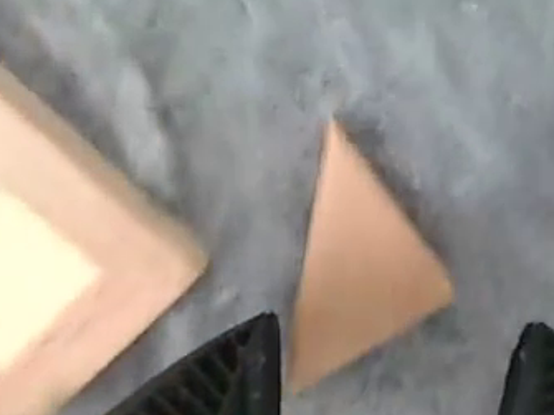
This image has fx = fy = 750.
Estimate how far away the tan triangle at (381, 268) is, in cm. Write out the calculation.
Actual size ≈ 2.4 cm
Opposite edges: (304, 255), (451, 281)
Size in the image = sqrt((451 - 304)^2 + (281 - 255)^2) = 149 px
Distance from the camera = focal length * actual size / size in the image = 750 * 2.4 / 149 = 12.1 cm
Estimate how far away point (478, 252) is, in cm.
12.9
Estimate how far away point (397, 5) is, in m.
0.112
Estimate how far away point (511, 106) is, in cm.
11.9
